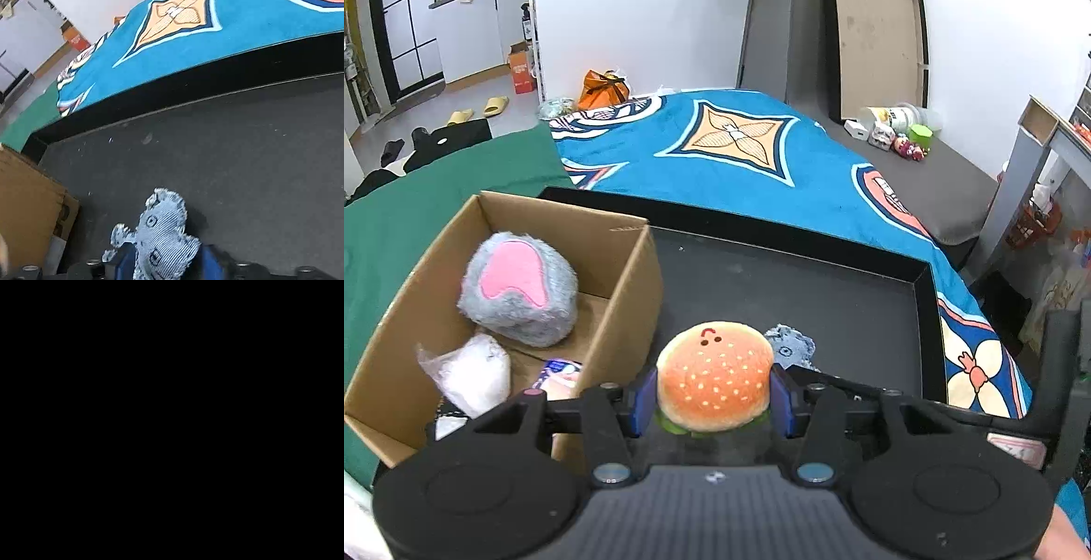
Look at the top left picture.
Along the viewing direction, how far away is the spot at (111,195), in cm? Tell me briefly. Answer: The spot at (111,195) has a depth from the camera of 24.2 centimeters.
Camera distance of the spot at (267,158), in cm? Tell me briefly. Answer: The estimated depth of the spot at (267,158) from the camera is 17.3 centimeters.
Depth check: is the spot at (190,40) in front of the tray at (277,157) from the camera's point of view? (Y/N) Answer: N
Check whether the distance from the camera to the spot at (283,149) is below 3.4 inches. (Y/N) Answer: N
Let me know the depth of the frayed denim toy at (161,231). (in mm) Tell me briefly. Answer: The frayed denim toy at (161,231) appears at a camera distance of 162 millimeters.
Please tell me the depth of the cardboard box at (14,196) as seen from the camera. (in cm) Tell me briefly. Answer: The cardboard box at (14,196) has a depth from the camera of 19.5 centimeters.
